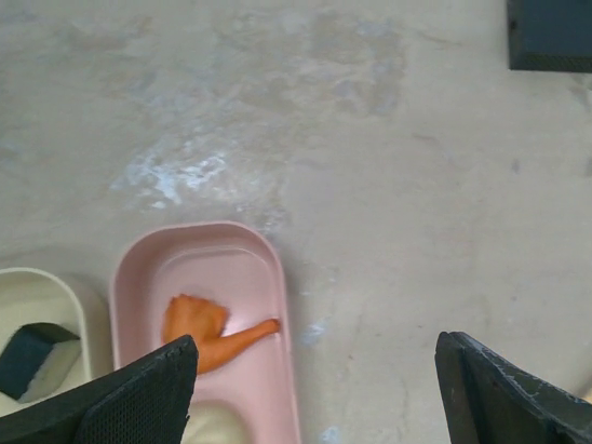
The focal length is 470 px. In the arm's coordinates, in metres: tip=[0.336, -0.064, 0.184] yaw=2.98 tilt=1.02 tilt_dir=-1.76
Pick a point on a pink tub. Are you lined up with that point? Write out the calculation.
Pink tub: pixel (206, 259)
Spot straight below the gripper: (324, 344)
Gap right in the picture ≈ -0.080 m
Gap up in the picture ≈ 0.055 m
Picture right, in the arm's axes = (cos(yaw), sin(yaw)) = (cos(2.98), sin(2.98)) = (-0.987, 0.161)
Picture up, in the arm's axes = (-sin(yaw), cos(yaw)) = (-0.161, -0.987)
Move = gap right · picture right + gap up · picture up = -0.080 · (-0.987, 0.161) + 0.055 · (-0.161, -0.987) = (0.070, -0.067) m
New position = tip + move = (0.336, -0.064) + (0.070, -0.067) = (0.406, -0.131) m
Length of the move = √(0.070² + (-0.067)²) = 0.097 m
Lined up (within 0.02 m)? 0.097 ≥ 0.02, so no
